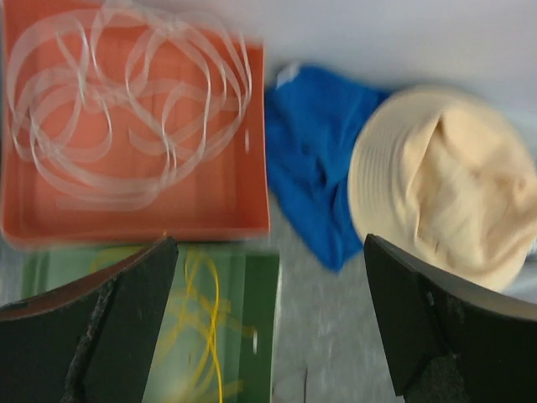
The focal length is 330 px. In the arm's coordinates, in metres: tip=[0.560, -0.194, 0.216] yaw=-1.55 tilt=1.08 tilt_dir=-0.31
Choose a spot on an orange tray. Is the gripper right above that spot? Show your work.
Orange tray: at (219, 203)
Spot straight below the gripper: (167, 241)
Error right in the image ≈ 0.050 m
Error up in the image ≈ 0.038 m
Image right, in the arm's axes = (cos(yaw), sin(yaw)) = (cos(-1.55), sin(-1.55)) = (0.021, -1.000)
Image up, in the arm's axes = (-sin(yaw), cos(yaw)) = (1.000, 0.021)
Move = error right × image right + error up × image up = 0.050 × (0.021, -1.000) + 0.038 × (1.000, 0.021) = (0.039, -0.049) m
Target = tip + move = (0.560, -0.194) + (0.039, -0.049) = (0.599, -0.243) m
Distance to move = √(0.039² + (-0.049)²) = 0.063 m
Lined up (within 0.02 m)? 0.063 ≥ 0.02, so no
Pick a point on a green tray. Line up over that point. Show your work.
Green tray: at (248, 273)
Spot straight below the gripper: (167, 241)
Error right in the image ≈ 0.085 m
Error up in the image ≈ -0.035 m
Image right, in the arm's axes = (cos(yaw), sin(yaw)) = (cos(-1.55), sin(-1.55)) = (0.021, -1.000)
Image up, in the arm's axes = (-sin(yaw), cos(yaw)) = (1.000, 0.021)
Move = error right × image right + error up × image up = 0.085 × (0.021, -1.000) + (-0.035) × (1.000, 0.021) = (-0.033, -0.086) m
Target = tip + move = (0.560, -0.194) + (-0.033, -0.086) = (0.527, -0.280) m
Distance to move = √((-0.033)² + (-0.086)²) = 0.092 m
Already lined up (within 0.02 m)? 0.092 ≥ 0.02, so no
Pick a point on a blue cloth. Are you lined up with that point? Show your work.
Blue cloth: at (317, 111)
Spot straight below the gripper: (167, 241)
Error right in the image ≈ 0.153 m
Error up in the image ≈ 0.145 m
Image right, in the arm's axes = (cos(yaw), sin(yaw)) = (cos(-1.55), sin(-1.55)) = (0.021, -1.000)
Image up, in the arm's axes = (-sin(yaw), cos(yaw)) = (1.000, 0.021)
Move = error right × image right + error up × image up = 0.153 × (0.021, -1.000) + 0.145 × (1.000, 0.021) = (0.148, -0.150) m
Target = tip + move = (0.560, -0.194) + (0.148, -0.150) = (0.708, -0.344) m
Distance to move = √(0.148² + (-0.150)²) = 0.211 m
Lined up (within 0.02 m)? 0.211 ≥ 0.02, so no
